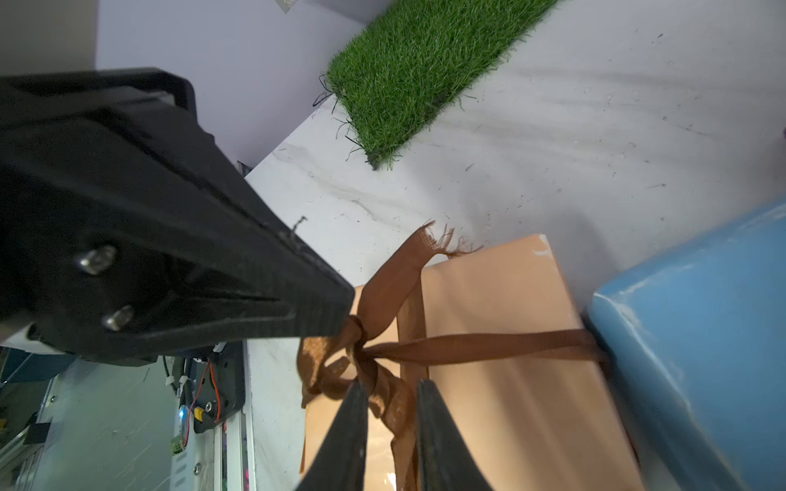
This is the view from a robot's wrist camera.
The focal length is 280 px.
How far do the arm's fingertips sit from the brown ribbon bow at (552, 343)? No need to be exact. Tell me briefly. The fingertips are 3 inches from the brown ribbon bow at (552, 343).
